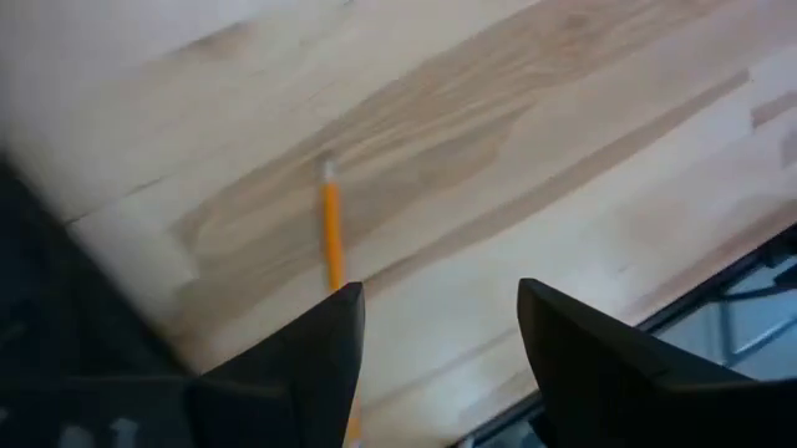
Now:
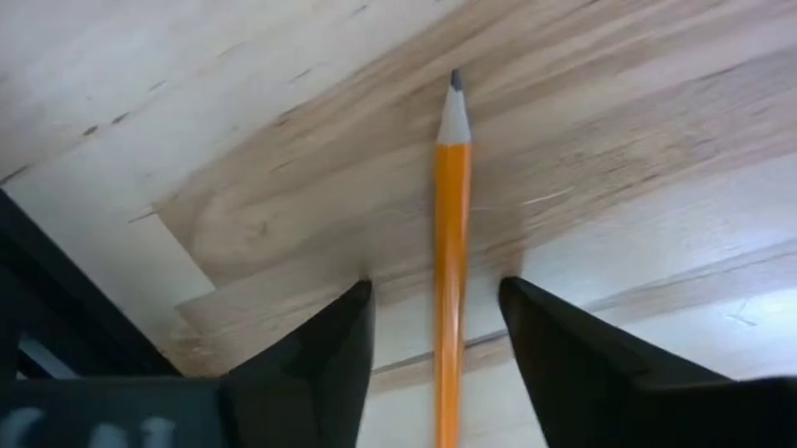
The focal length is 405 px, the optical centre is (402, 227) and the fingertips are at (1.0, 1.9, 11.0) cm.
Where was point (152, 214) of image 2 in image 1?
[170, 230]
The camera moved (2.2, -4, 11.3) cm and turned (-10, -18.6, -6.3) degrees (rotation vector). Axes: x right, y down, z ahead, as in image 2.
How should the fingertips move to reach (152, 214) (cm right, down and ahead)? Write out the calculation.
Same point in image 1: (170, 230)
Lens distortion: small
With the camera's turn undone = (170, 230) rotated by (10, 18.6, 6.3) degrees = (324, 146)
Shift in x = 324 − 152 = 172 px
Pixels from centre = 324 − 402 = -78 px
Depth = (focal length × move right − pixels from centre × move ahead) ÷ shift = (405 × 2.2 − (-78) × 11.3) ÷ 172 = (891 − (-881.4)) ÷ 172 = 1772.4 ÷ 172 = 10.3 cm
Right of the camera = (x − centre x) × depth ÷ focal length = (152 − 402) × 10.3 ÷ 405 = -6.4 cm
Down from the camera = (y − centre y) × depth ÷ focal length = (214 − 227) × 10.3 ÷ 405 = -0.3 cm
From the fingertips = (right, down, depth) − fingertips = (-6.4, -0.3, 10.3) − (1.0, 1.9, 11.0) = (-7.4, -2.2, -0.7) cm
Is that point where the fingertips would close? no
